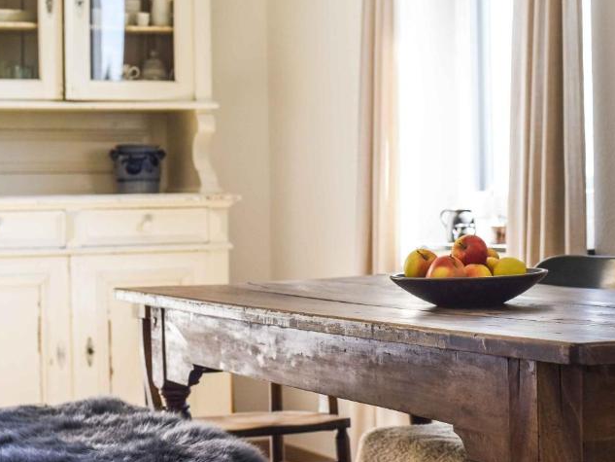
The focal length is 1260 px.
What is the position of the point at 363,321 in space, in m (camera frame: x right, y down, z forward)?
(0.09, 0.15, 2.07)

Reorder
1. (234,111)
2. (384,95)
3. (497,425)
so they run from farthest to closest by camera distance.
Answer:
(234,111)
(384,95)
(497,425)

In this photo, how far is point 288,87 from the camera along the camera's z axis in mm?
5106

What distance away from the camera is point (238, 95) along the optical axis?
5.24 m

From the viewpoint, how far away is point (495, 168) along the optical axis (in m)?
4.28

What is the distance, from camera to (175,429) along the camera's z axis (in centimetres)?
248

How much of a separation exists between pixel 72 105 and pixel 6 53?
0.99 ft

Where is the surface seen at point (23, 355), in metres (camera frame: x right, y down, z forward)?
(-0.99, 0.43, 4.40)

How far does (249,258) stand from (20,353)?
1.19 m

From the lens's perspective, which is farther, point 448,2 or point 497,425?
point 448,2

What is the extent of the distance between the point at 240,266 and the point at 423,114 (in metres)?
1.28

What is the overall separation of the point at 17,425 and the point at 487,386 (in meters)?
1.18

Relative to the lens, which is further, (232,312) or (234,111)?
(234,111)

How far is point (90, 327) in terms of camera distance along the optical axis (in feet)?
14.7

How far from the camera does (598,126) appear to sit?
3.30m

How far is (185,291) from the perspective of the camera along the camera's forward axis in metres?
2.92

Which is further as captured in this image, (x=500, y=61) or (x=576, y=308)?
(x=500, y=61)

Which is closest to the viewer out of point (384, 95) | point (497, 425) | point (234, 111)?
point (497, 425)

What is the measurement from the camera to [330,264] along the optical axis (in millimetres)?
4766

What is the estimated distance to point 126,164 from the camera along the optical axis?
4.81 meters

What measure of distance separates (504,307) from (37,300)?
2.51m

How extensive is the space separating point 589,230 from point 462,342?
5.67ft

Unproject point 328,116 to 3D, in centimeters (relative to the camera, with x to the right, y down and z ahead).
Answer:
(8, -43, 478)
